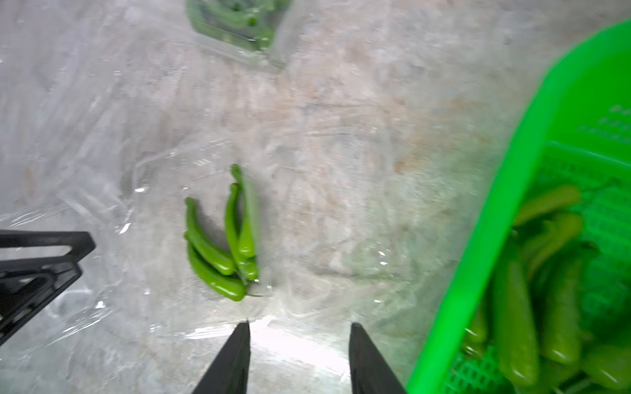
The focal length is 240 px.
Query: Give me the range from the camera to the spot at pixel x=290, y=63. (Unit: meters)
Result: 0.285 meters
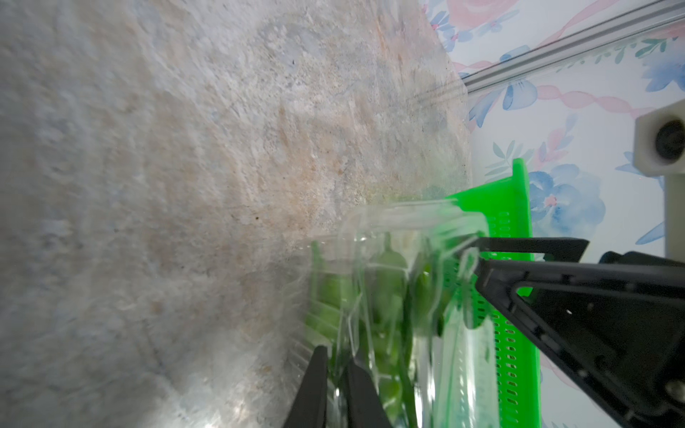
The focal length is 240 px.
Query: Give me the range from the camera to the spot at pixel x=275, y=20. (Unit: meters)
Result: 0.132 meters
